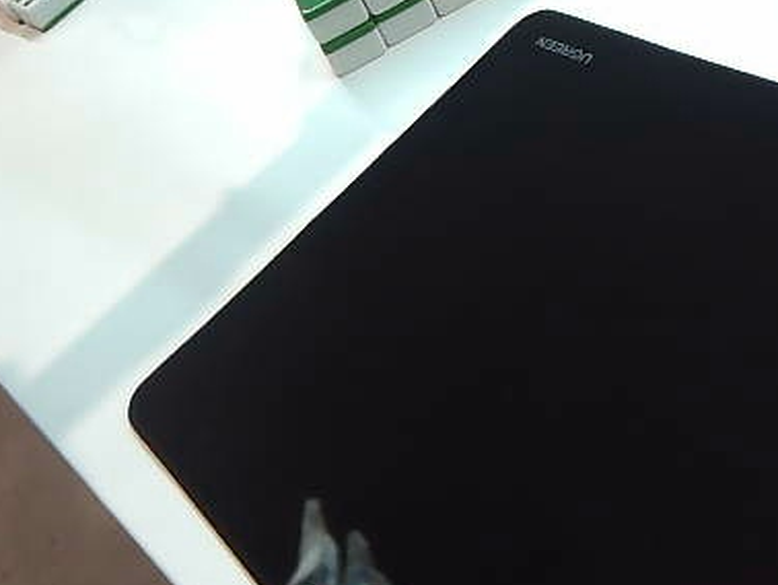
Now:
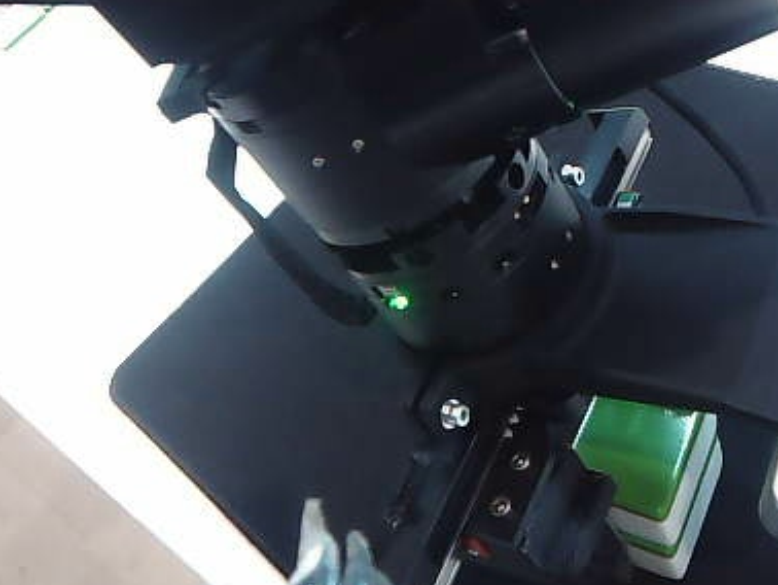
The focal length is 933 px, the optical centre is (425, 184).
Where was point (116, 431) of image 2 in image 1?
[134, 458]
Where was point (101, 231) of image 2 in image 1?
[130, 234]
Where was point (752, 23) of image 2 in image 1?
moved
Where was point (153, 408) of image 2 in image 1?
[174, 437]
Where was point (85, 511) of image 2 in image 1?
hidden
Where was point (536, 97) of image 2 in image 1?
moved
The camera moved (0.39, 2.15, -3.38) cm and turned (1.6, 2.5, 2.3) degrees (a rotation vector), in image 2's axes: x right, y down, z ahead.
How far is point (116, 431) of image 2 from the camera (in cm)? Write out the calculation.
Match in image 1: (134, 458)
Lens distortion: small
Without the rotation = (134, 458) rotated by (-1.6, -2.5, -2.3) degrees = (98, 503)
Disparity in y = 503 − 431 = 72 px
Pixels from centre = 503 − 184 = 319 px
Depth = (focal length × move down − pixels from centre × move ahead) / disparity = (933 × 2.15 − 319 × (-3.38)) / 72 = (2005.95 − (-1078.22)) / 72 = 3084.17 / 72 = 42.8 cm
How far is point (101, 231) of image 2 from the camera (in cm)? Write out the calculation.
Match in image 1: (130, 234)
Lens distortion: small
Without the rotation = (130, 234) rotated by (-1.6, -2.5, -2.3) degrees = (87, 274)
Disparity in y = 274 − 231 = 43 px
Pixels from centre = 274 − 184 = 90 px
Depth = (focal length × move down − pixels from centre × move ahead) / disparity = (933 × 2.15 − 90 × (-3.38)) / 43 = (2005.95 − (-304.2)) / 43 = 2310.15 / 43 = 53.7 cm
